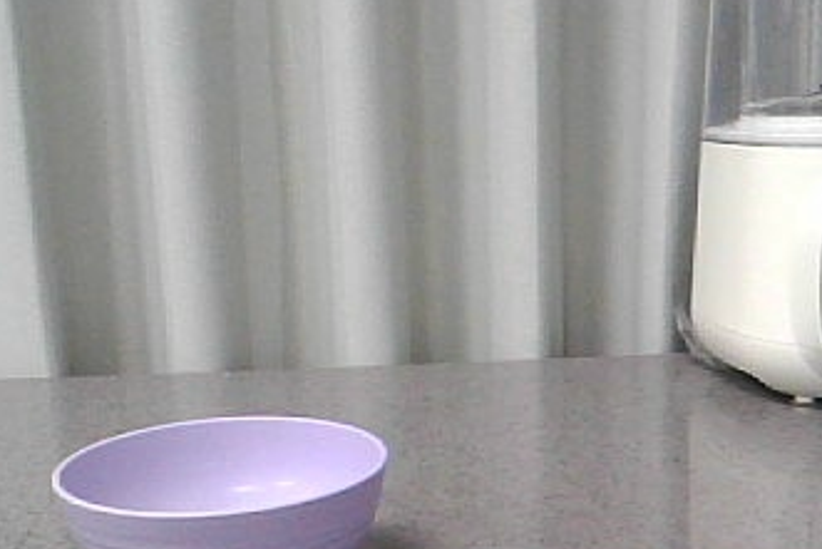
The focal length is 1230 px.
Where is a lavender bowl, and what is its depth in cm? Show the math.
Position in the image: (219, 522)
Endpoints: (65, 516), (373, 516)
Size in the image = 373 - 65 = 308 px
True size ≈ 11.5 cm
Distance from the camera = focal length · true size / size in the image = 1230 · 11.5 / 308 = 45.9 cm
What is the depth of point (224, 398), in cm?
83.4
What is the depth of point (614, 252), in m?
0.96
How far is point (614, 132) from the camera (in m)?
0.94
